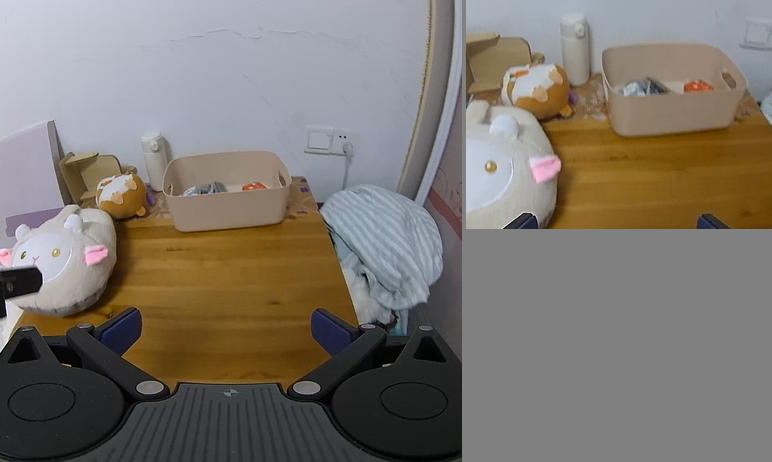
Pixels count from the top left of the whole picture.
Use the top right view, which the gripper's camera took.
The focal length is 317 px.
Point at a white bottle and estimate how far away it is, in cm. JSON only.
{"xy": [574, 54], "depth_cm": 73.0}
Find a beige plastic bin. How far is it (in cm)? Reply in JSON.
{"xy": [673, 116], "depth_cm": 64.4}
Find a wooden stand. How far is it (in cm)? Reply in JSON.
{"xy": [483, 64], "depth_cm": 72.2}
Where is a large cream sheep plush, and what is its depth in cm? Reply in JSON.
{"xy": [470, 174], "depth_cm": 39.9}
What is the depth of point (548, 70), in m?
0.65
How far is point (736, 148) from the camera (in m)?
0.68
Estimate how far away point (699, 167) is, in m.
0.63
